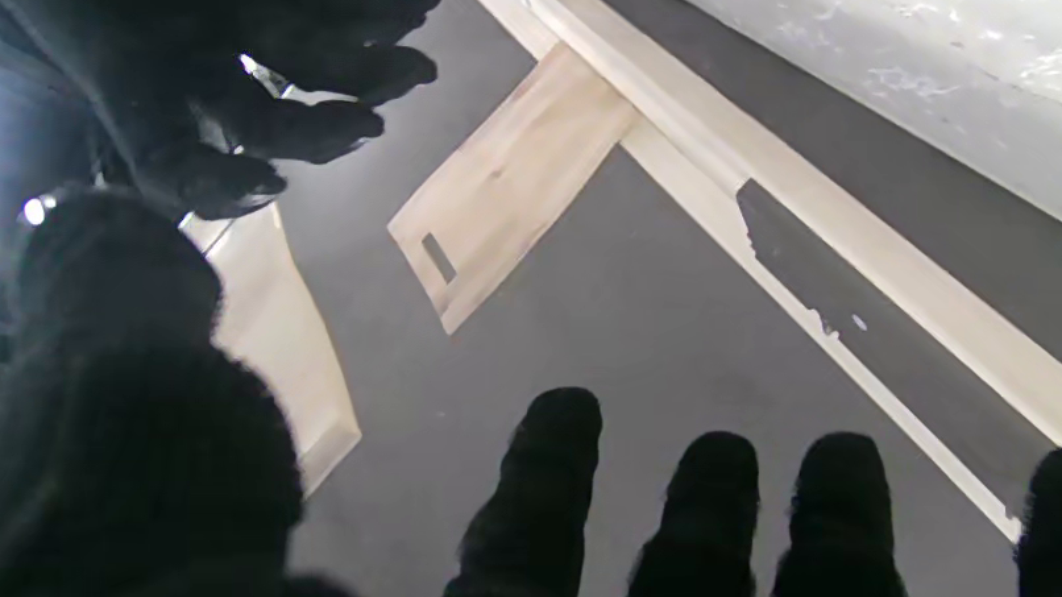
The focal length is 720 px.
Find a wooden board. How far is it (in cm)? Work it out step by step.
Location: (496, 195)
Endpoints: (419, 278), (606, 83)
Apparent size = sqrt((606 - 419)^2 + (278 - 83)^2) = 270 px
True size ≈ 27.5 cm
Depth = focal length * true size / apparent size = 720 * 27.5 / 270 = 73.3 cm
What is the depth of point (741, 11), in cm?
56.7
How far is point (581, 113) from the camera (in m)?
0.708
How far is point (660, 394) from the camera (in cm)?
58.0
